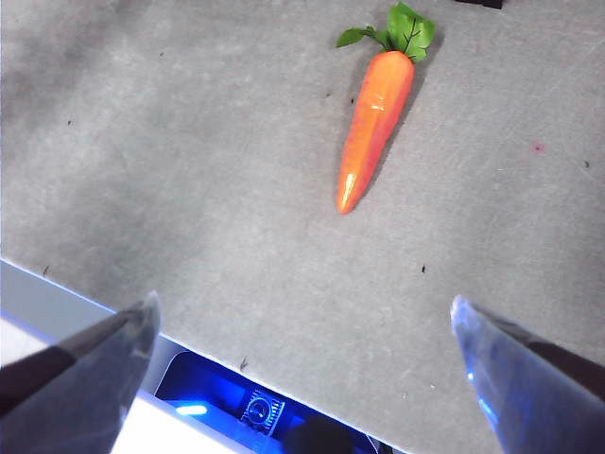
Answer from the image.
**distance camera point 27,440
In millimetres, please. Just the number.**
67

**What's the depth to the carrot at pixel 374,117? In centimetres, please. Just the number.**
34.7

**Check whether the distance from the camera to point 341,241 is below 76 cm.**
yes

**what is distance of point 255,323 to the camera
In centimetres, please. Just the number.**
35.3

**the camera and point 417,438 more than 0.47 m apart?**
no

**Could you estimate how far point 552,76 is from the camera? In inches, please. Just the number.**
14.1

